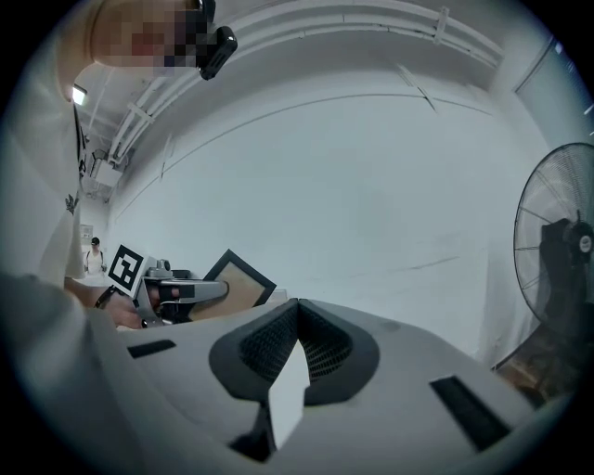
Point (400,170) closer than 30 cm to the lens? True or false? false
Point (299,173) closer than 41 cm to the lens? True or false? false
Point (306,190) closer than 120 cm to the lens? True or false? true
Point (319,279) closer than 30 cm to the lens? True or false? false
Point (277,169) closer than 170 cm to the lens? True or false? true
Point (211,211) closer than 190 cm to the lens? True or false? true
